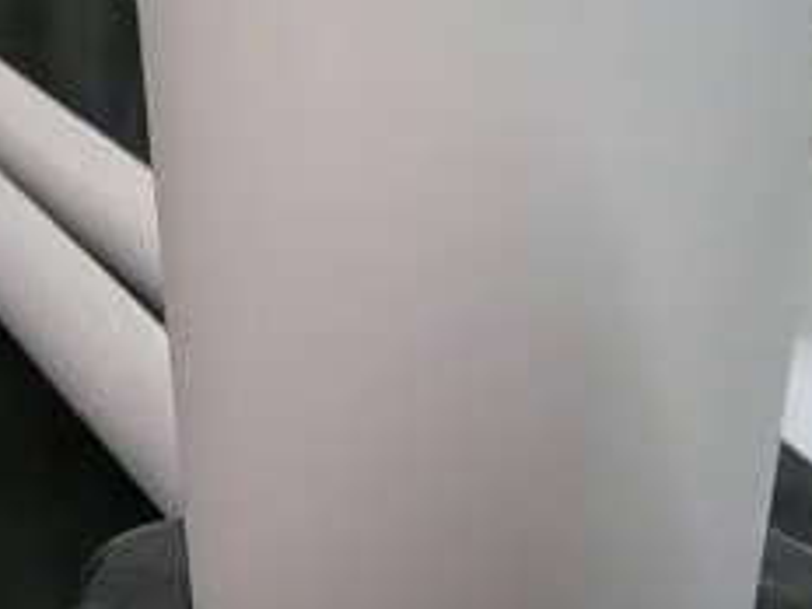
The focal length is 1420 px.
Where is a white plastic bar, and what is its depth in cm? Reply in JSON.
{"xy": [99, 348], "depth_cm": 31.9}
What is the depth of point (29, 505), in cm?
32.0
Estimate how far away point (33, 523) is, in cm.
31.6
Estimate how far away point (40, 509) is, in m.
0.321
